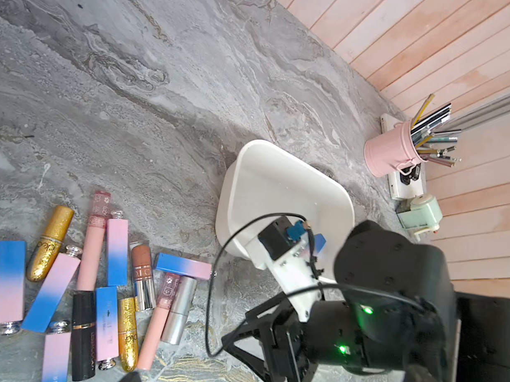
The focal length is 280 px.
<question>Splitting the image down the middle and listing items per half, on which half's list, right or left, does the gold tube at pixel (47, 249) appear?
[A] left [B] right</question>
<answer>A</answer>
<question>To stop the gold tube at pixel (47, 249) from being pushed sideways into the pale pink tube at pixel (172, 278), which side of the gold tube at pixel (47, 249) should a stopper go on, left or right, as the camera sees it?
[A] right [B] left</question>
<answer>A</answer>
